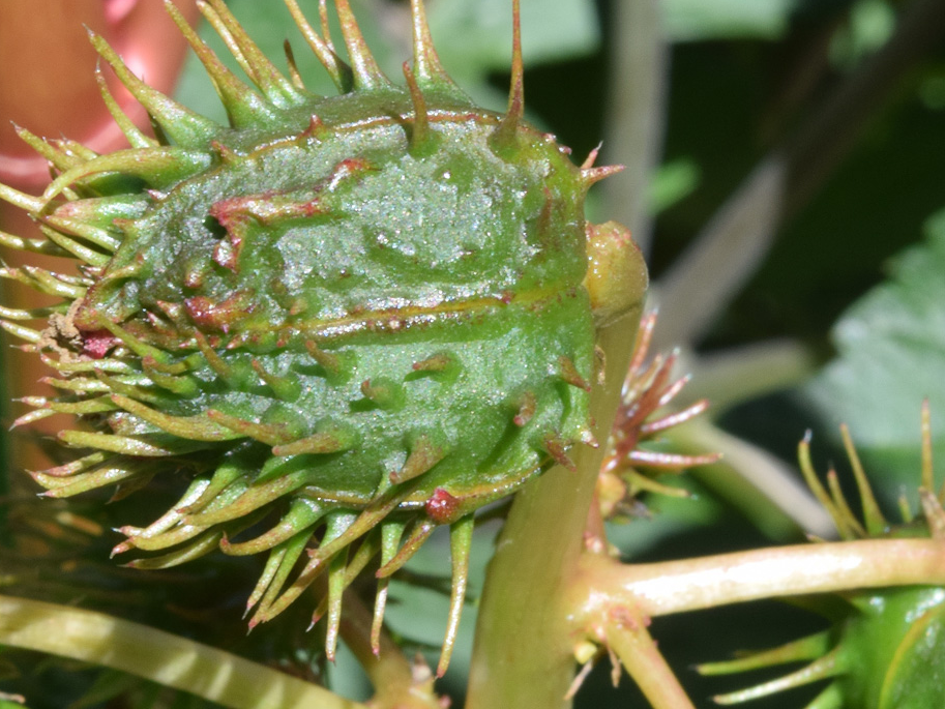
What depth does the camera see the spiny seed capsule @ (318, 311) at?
7.1cm
